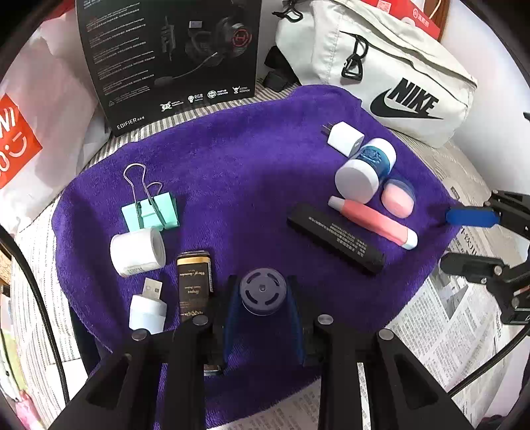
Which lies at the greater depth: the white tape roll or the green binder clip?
the green binder clip

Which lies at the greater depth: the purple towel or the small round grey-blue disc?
the purple towel

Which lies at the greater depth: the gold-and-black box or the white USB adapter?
the gold-and-black box

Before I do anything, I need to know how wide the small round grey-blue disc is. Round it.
approx. 1 in

